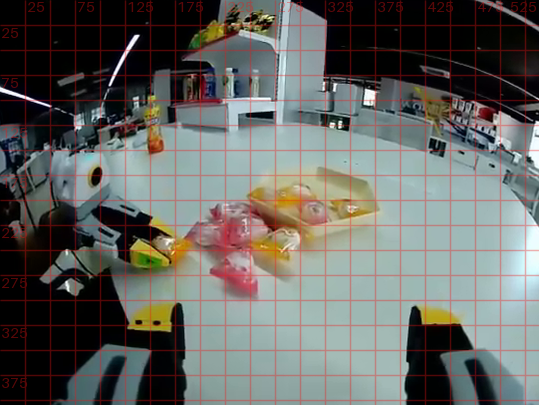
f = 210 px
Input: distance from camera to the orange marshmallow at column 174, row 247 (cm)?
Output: 22.2
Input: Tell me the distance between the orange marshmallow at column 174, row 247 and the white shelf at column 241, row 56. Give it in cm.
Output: 130.2
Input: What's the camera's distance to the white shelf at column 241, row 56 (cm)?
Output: 108.8
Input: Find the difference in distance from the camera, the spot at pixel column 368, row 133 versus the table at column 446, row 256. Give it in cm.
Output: 83.8
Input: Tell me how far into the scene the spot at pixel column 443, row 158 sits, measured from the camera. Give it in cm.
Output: 74.1
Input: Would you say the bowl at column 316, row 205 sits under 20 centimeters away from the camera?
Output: no
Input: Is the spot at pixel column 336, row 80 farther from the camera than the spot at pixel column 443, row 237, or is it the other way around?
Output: spot at pixel column 336, row 80
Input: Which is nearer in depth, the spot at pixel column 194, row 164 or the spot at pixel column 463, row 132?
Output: spot at pixel column 194, row 164
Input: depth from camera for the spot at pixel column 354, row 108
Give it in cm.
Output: 219.1
